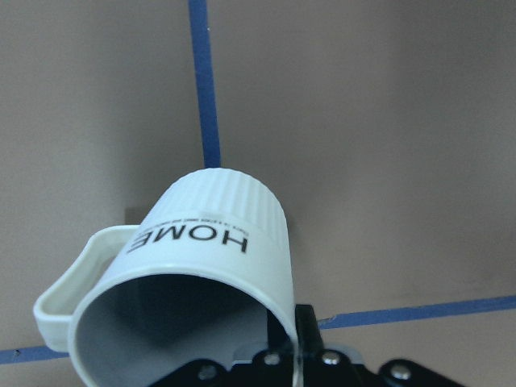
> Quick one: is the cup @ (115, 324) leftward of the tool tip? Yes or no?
yes
